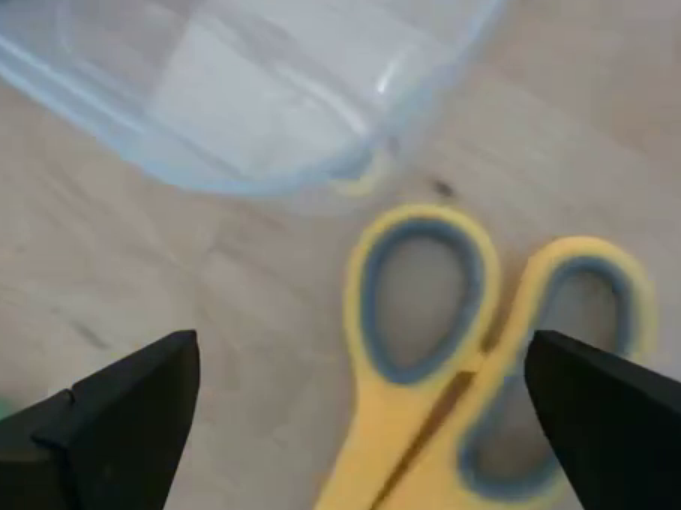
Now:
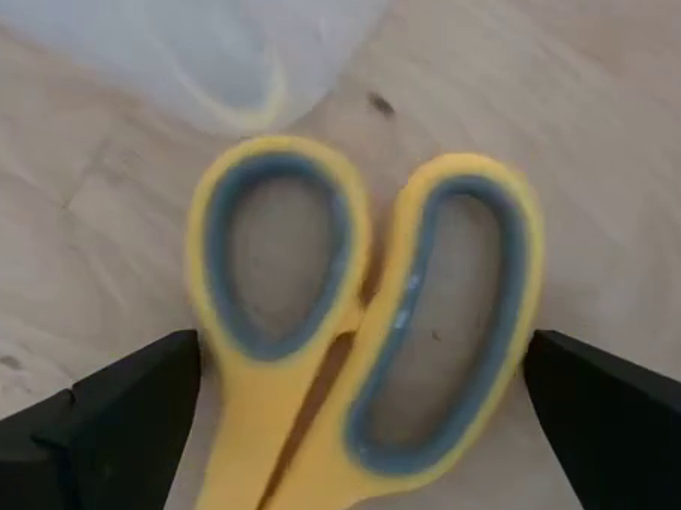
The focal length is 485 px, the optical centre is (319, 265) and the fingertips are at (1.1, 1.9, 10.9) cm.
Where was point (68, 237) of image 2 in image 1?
[197, 302]
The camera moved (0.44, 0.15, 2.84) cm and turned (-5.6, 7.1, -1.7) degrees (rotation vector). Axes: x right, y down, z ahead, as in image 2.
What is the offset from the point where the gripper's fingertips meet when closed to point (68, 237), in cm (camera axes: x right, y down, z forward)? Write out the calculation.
Same point in image 1: (197, 302)
Lens distortion: small
Without the rotation = (197, 302) rotated by (5.6, -7.1, 1.7) degrees = (131, 250)
Shift in x = 131 - 68 = 63 px
Pixels from centre = 131 - 319 = -188 px
Depth = (focal length * move right - pixels from centre * move ahead) / shift = (485 * 0.44 - (-188) * 2.84) / 63 = (213.4 - (-533.92)) / 63 = 747.32 / 63 = 11.9 cm
Right of the camera = (x - centre x) * depth / focal length = (68 - 319) * 11.9 / 485 = -6.2 cm
Down from the camera = (y - centre y) * depth / focal length = (237 - 265) * 11.9 / 485 = -0.7 cm
Offset = (right, down, depth) - fingertips = (-6.2, -0.7, 11.9) - (1.1, 1.9, 10.9) = (-7.3, -2.6, 1.0) cm
Would the fingertips close on that exact spot? no
